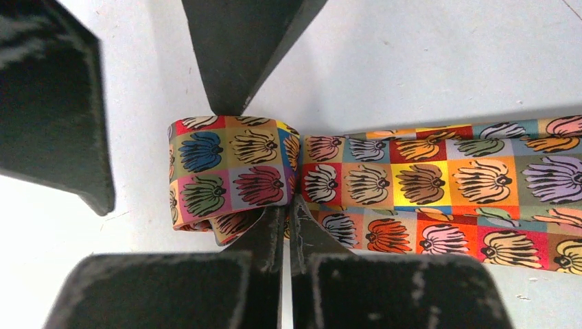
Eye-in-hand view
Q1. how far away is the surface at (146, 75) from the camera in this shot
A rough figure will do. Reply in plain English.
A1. From where the picture was taken, the surface at (146, 75) is about 22 cm away.

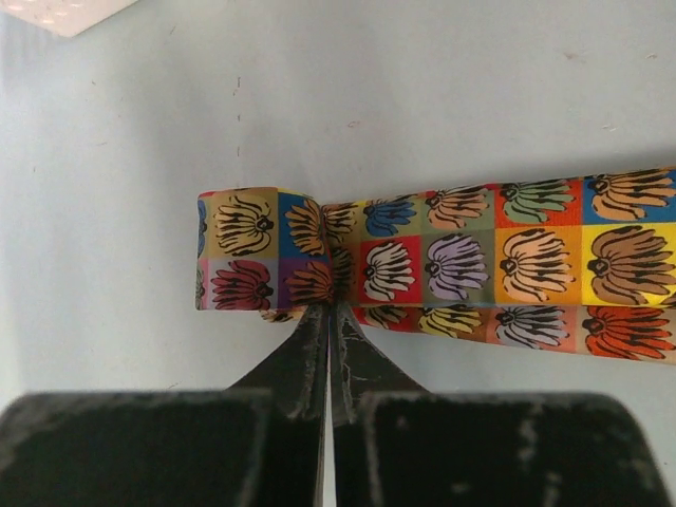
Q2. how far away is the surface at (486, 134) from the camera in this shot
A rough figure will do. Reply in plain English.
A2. From where the picture was taken, the surface at (486, 134) is about 14 cm away.

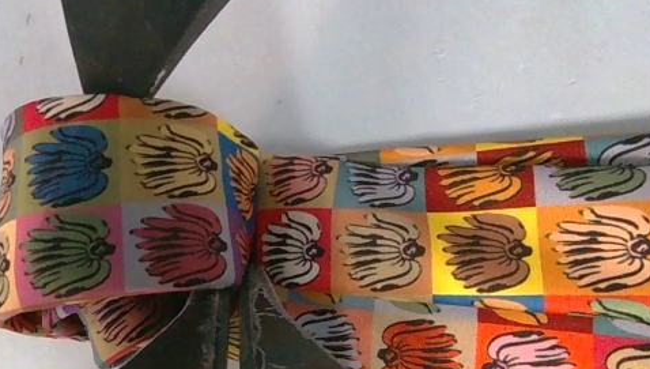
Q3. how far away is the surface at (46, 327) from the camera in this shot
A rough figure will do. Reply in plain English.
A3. From where the picture was taken, the surface at (46, 327) is about 12 cm away.

